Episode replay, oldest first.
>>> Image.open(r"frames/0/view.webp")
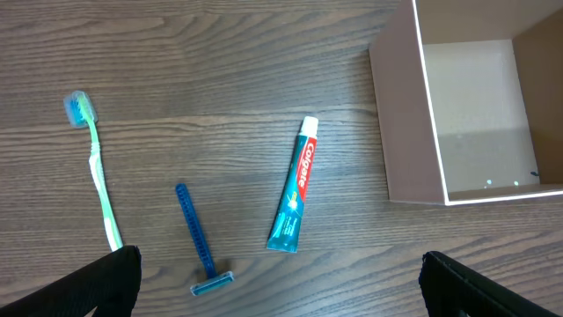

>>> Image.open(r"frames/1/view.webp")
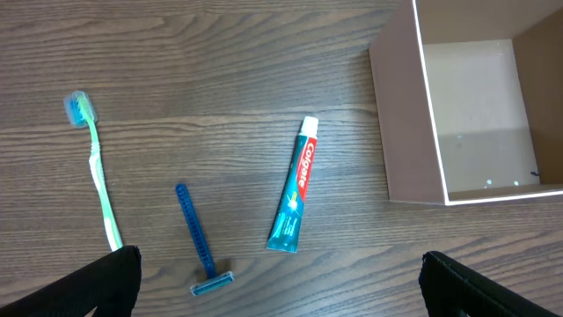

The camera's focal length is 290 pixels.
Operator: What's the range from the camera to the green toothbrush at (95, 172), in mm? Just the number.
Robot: 301
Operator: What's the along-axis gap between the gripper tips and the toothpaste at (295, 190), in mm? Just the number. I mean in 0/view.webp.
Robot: 185
